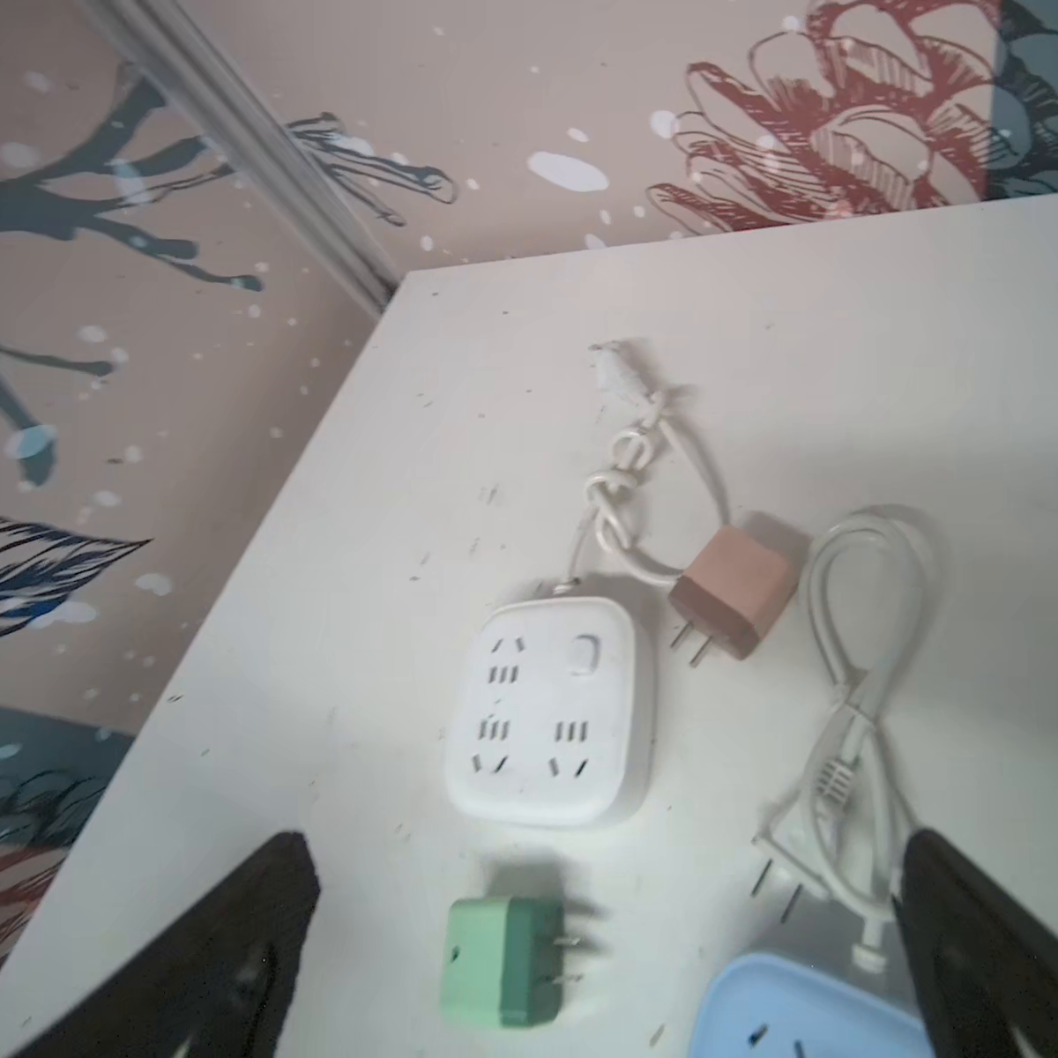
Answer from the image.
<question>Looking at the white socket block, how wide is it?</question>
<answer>about 98 mm</answer>
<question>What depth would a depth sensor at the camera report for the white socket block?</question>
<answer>about 269 mm</answer>
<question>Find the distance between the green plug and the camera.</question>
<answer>about 240 mm</answer>
